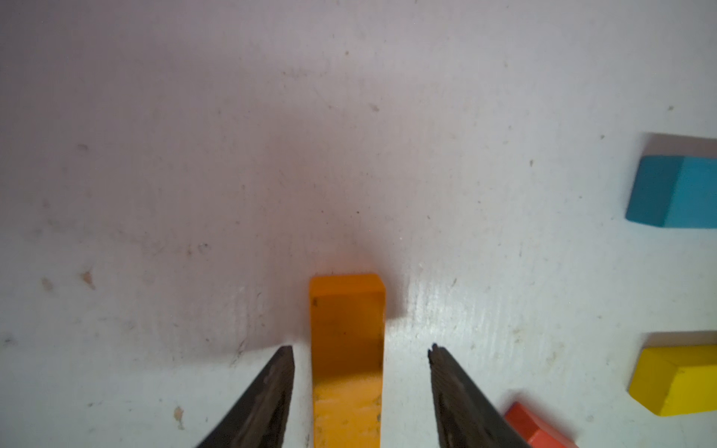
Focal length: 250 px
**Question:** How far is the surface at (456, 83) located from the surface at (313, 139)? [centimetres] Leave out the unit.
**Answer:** 5.6

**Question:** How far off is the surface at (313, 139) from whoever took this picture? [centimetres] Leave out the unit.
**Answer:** 8.9

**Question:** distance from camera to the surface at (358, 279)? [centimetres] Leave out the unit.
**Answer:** 9.8

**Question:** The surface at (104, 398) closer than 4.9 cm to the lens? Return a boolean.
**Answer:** false

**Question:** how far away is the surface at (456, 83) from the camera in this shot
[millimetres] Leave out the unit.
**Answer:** 92

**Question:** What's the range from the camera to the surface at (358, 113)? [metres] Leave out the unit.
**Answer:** 0.090

